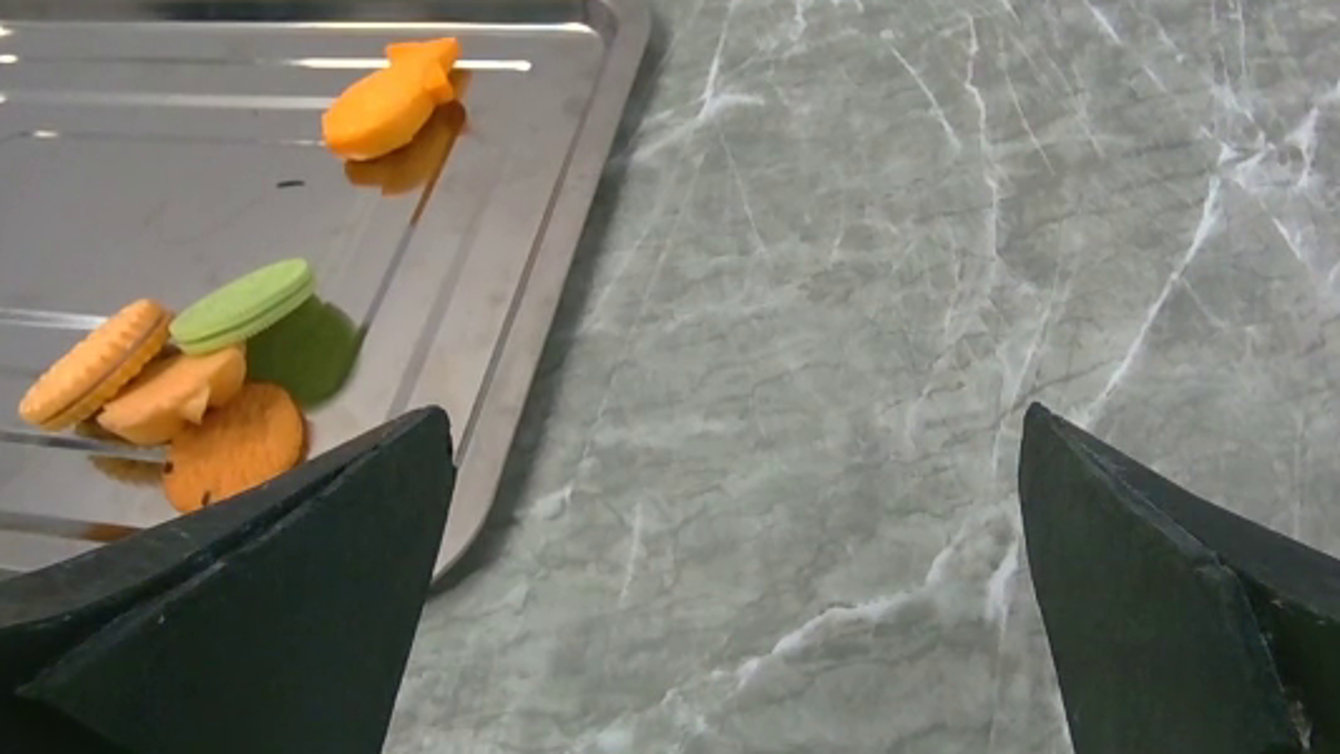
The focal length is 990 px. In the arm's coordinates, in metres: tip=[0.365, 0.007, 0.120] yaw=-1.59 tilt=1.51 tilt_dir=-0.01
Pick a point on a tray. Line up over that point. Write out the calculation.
Tray: pixel (131, 154)
Going straight down, the gripper lands at: (807, 664)
Offset right in the picture ≈ -0.259 m
Offset up in the picture ≈ 0.199 m
Picture right, in the arm's axes = (cos(yaw), sin(yaw)) = (cos(-1.59), sin(-1.59)) = (-0.019, -1.000)
Picture up, in the arm's axes = (-sin(yaw), cos(yaw)) = (1.000, -0.019)
Move = offset right × picture right + offset up × picture up = -0.259 × (-0.019, -1.000) + 0.199 × (1.000, -0.019) = (0.204, 0.255) m
Goal = tip + move = (0.365, 0.007) + (0.204, 0.255) = (0.569, 0.262) m
Length of the move = √(0.204² + 0.255²) = 0.327 m
Lined up already (within 0.02 m)? 0.327 ≥ 0.02, so no
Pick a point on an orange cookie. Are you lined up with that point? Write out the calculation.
Orange cookie: pixel (245, 443)
Going straight down, the gripper lands at: (807, 664)
Offset right in the picture ≈ -0.160 m
Offset up in the picture ≈ 0.063 m
Picture right, in the arm's axes = (cos(yaw), sin(yaw)) = (cos(-1.59), sin(-1.59)) = (-0.019, -1.000)
Picture up, in the arm's axes = (-sin(yaw), cos(yaw)) = (1.000, -0.019)
Move = offset right × picture right + offset up × picture up = -0.160 × (-0.019, -1.000) + 0.063 × (1.000, -0.019) = (0.066, 0.159) m
Goal = tip + move = (0.365, 0.007) + (0.066, 0.159) = (0.431, 0.166) m
Length of the move = √(0.066² + 0.159²) = 0.172 m
Lined up (within 0.02 m)? 0.172 ≥ 0.02, so no
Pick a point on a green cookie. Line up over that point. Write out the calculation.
Green cookie: pixel (272, 292)
Going straight down, the gripper lands at: (807, 664)
Offset right in the picture ≈ -0.155 m
Offset up in the picture ≈ 0.105 m
Picture right, in the arm's axes = (cos(yaw), sin(yaw)) = (cos(-1.59), sin(-1.59)) = (-0.019, -1.000)
Picture up, in the arm's axes = (-sin(yaw), cos(yaw)) = (1.000, -0.019)
Move = offset right × picture right + offset up × picture up = -0.155 × (-0.019, -1.000) + 0.105 × (1.000, -0.019) = (0.108, 0.153) m
Goal = tip + move = (0.365, 0.007) + (0.108, 0.153) = (0.473, 0.160) m
Length of the move = √(0.108² + 0.153²) = 0.187 m
Lined up already (within 0.02 m)? 0.187 ≥ 0.02, so no
